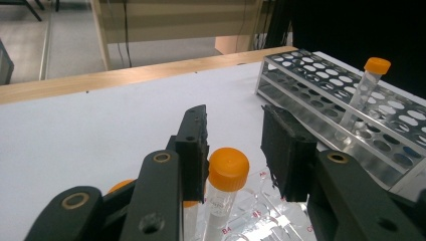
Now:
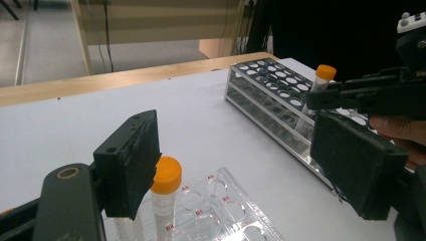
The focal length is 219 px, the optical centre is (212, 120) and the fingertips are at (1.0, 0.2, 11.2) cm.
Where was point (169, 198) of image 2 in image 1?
[231, 196]
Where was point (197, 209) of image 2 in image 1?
[252, 210]
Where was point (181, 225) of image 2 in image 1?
[238, 227]
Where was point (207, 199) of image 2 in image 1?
[261, 198]
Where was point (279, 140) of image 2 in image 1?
[318, 134]
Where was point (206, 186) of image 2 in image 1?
[259, 183]
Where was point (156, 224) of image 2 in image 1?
[209, 225]
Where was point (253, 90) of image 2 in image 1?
[288, 83]
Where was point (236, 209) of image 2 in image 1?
[295, 210]
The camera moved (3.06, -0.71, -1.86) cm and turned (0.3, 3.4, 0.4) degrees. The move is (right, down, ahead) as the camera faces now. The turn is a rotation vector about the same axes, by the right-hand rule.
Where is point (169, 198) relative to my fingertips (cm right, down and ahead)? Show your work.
In image 1: (231, 196)
Lens distortion: small
With the camera's turn undone = (231, 196) rotated by (-0.3, -3.4, -0.4) degrees = (219, 197)
Disparity in x = 219 − 169 = 50 px
Pixels from centre = 219 − 212 = 7 px
Depth = (focal length × move right − pixels from centre × move ahead) ÷ disparity = (219 × 3.06 − 7 × (-1.86)) ÷ 50 = (670.14 − (-13.02)) ÷ 50 = 683.16 ÷ 50 = 13.7 cm
Right of the camera = (x − centre x) × depth ÷ focal length = (169 − 212) × 13.7 ÷ 219 = -2.7 cm
Down from the camera = (y − centre y) × depth ÷ focal length = (198 − 120) × 13.7 ÷ 219 = 4.9 cm
From the fingertips = (right, down, depth) − fingertips = (-2.7, 4.9, 13.7) − (1.0, 0.2, 11.2) = (-3.7, 4.7, 2.5) cm
Between the fingers? no
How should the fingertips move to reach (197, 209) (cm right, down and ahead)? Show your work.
In image 1: (252, 210)
Lens distortion: small
With the camera's turn undone = (252, 210) rotated by (-0.3, -3.4, -0.4) degrees = (239, 210)
Disparity in x = 239 − 197 = 42 px
Pixels from centre = 239 − 212 = 27 px
Depth = (focal length × move right − pixels from centre × move ahead) ÷ disparity = (219 × 3.06 − 27 × (-1.86)) ÷ 42 = (670.14 − (-50.22)) ÷ 42 = 720.36 ÷ 42 = 17.2 cm
Right of the camera = (x − centre x) × depth ÷ focal length = (197 − 212) × 17.2 ÷ 219 = -1.2 cm
Down from the camera = (y − centre y) × depth ÷ focal length = (209 − 120) × 17.2 ÷ 219 = 7.0 cm
From the fingertips = (right, down, depth) − fingertips = (-1.2, 7.0, 17.2) − (1.0, 0.2, 11.2) = (-2.2, 6.8, 6.0) cm
Between the fingers? no
